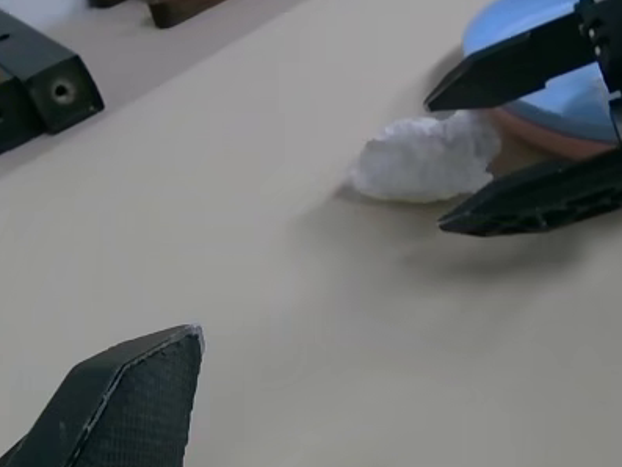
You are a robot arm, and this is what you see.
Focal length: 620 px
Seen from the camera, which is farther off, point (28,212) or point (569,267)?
Point (28,212).
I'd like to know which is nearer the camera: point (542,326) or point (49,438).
Point (49,438).
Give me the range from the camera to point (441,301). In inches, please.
Around 9.5 inches.
